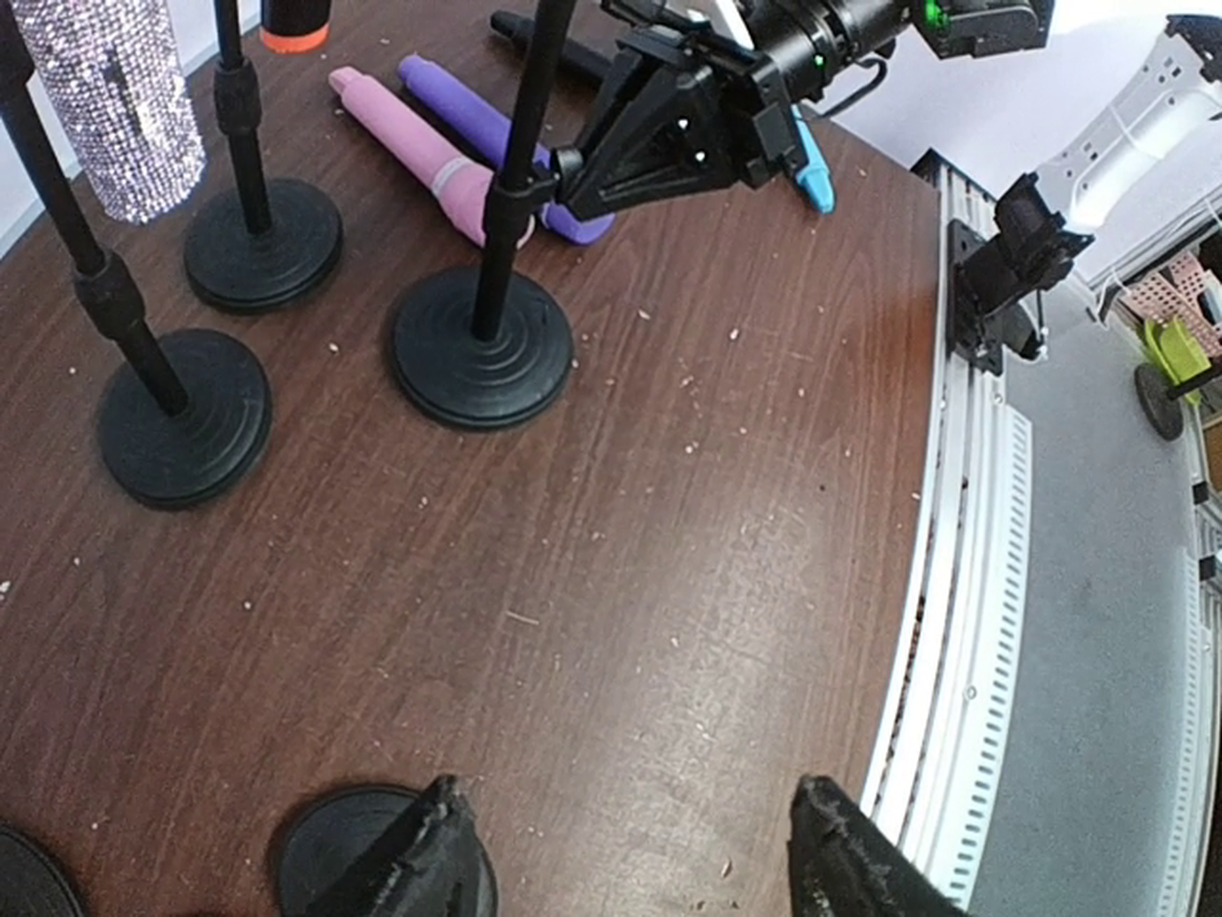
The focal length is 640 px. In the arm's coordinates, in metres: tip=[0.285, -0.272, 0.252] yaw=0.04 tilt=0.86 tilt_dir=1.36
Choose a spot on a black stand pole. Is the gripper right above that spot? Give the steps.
Black stand pole: at (264, 243)
Going straight down, the gripper lands at: (501, 755)
Error right in the image ≈ -0.181 m
Error up in the image ≈ 0.278 m
Image right, in the arm's axes = (cos(yaw), sin(yaw)) = (cos(0.04), sin(0.04)) = (0.999, 0.040)
Image up, in the arm's axes = (-sin(yaw), cos(yaw)) = (-0.040, 0.999)
Move = error right * image right + error up * image up = -0.181 * (0.999, 0.040) + 0.278 * (-0.040, 0.999) = (-0.192, 0.270) m
New position = tip + move = (0.285, -0.272) + (-0.192, 0.270) = (0.093, -0.002) m
Distance to move = sqrt((-0.192)^2 + 0.270^2) = 0.331 m
Lined up (within 0.02 m)? 0.331 >= 0.02, so no
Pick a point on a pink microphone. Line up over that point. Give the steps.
Pink microphone: at (455, 180)
Going straight down, the gripper lands at: (501, 755)
Error right in the image ≈ -0.066 m
Error up in the image ≈ 0.339 m
Image right, in the arm's axes = (cos(yaw), sin(yaw)) = (cos(0.04), sin(0.04)) = (0.999, 0.040)
Image up, in the arm's axes = (-sin(yaw), cos(yaw)) = (-0.040, 0.999)
Move = error right * image right + error up * image up = -0.066 * (0.999, 0.040) + 0.339 * (-0.040, 0.999) = (-0.079, 0.336) m
New position = tip + move = (0.285, -0.272) + (-0.079, 0.336) = (0.206, 0.064) m
Distance to move = sqrt((-0.079)^2 + 0.336^2) = 0.345 m
Lined up to begin with (within 0.02 m)? 0.345 >= 0.02, so no
